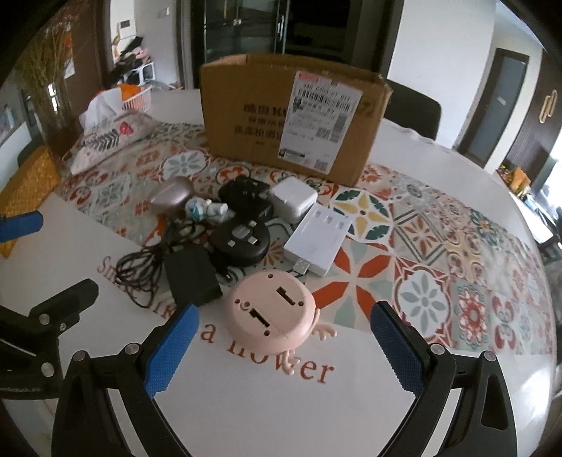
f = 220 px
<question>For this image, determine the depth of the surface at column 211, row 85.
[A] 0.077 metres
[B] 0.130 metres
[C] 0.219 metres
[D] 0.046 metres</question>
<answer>[C] 0.219 metres</answer>
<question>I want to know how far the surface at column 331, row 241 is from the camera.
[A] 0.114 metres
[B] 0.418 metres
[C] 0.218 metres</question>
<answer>[C] 0.218 metres</answer>
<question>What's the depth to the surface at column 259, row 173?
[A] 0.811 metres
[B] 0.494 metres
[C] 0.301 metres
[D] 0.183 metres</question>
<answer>[C] 0.301 metres</answer>
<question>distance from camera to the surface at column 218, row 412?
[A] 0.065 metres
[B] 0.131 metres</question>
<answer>[B] 0.131 metres</answer>
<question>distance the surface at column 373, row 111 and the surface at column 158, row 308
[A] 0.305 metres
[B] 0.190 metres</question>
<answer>[A] 0.305 metres</answer>
